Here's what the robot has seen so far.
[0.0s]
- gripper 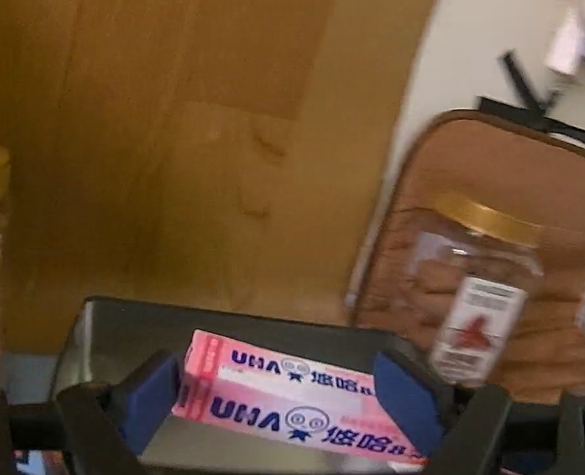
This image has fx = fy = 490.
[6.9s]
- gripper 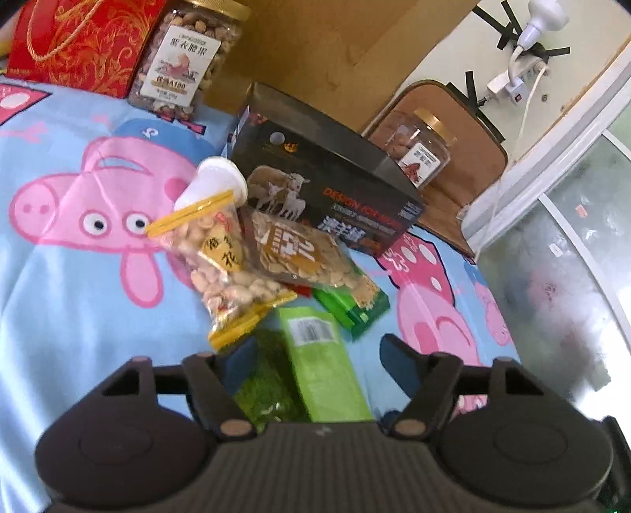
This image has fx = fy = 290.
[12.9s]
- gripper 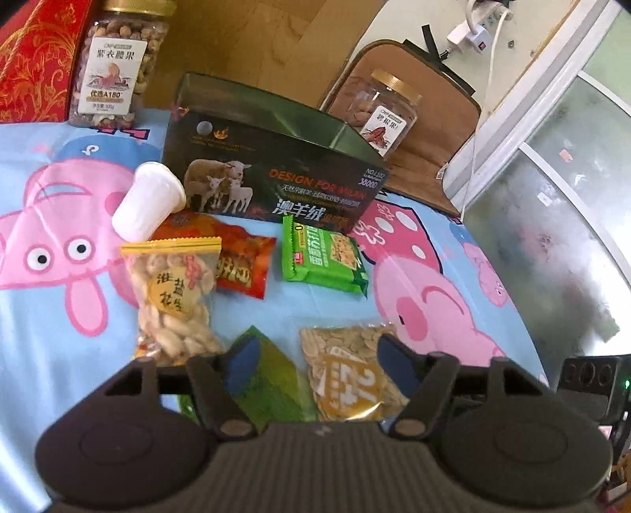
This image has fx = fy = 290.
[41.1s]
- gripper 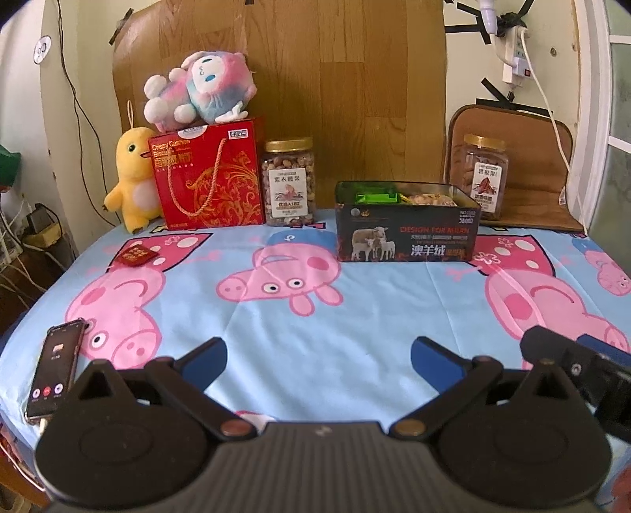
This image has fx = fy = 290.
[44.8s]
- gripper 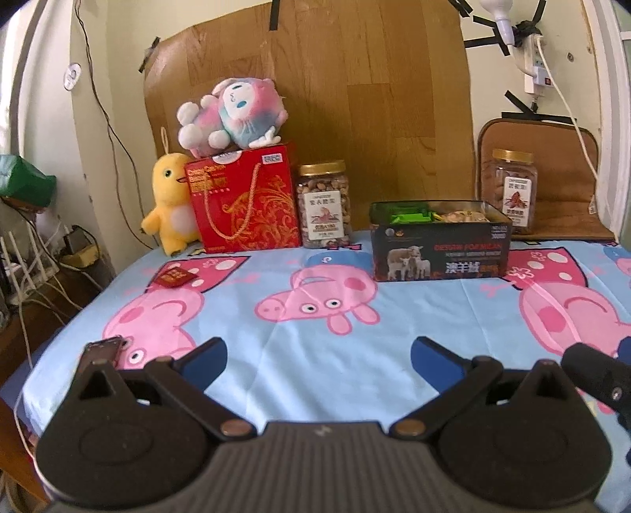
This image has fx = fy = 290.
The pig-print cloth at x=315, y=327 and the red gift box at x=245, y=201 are 29.8 centimeters apart.
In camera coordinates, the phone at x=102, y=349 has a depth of 31.1 centimeters.
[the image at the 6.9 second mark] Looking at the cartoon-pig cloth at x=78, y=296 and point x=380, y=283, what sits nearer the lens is the cartoon-pig cloth at x=78, y=296.
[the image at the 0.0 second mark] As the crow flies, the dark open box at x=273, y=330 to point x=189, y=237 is 12.2 centimeters.
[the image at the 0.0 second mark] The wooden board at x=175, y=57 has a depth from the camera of 31.4 centimeters.
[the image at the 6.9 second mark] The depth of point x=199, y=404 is 6.7 centimeters.
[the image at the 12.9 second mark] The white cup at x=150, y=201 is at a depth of 16.3 centimeters.
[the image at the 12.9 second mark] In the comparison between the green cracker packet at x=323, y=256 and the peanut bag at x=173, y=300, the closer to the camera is the peanut bag.
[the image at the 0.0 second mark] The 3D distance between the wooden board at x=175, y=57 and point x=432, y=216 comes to 23.1 centimeters.
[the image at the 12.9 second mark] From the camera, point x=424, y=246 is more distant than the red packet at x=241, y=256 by 19.6 centimeters.
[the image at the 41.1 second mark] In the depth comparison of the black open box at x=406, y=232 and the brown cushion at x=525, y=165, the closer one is the black open box.
